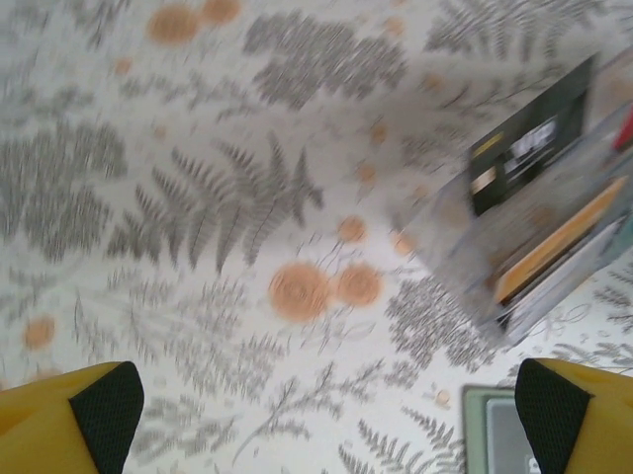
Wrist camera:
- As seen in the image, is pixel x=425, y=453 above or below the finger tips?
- below
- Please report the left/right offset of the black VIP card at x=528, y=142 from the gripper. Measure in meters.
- right 0.102 meters
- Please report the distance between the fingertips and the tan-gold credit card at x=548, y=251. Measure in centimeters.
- 16.0 centimeters
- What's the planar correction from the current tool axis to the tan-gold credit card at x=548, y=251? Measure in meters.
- right 0.117 meters / down 0.021 meters
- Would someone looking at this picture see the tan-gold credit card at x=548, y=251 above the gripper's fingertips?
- yes
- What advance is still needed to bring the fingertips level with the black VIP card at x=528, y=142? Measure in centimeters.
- 12.3 centimeters
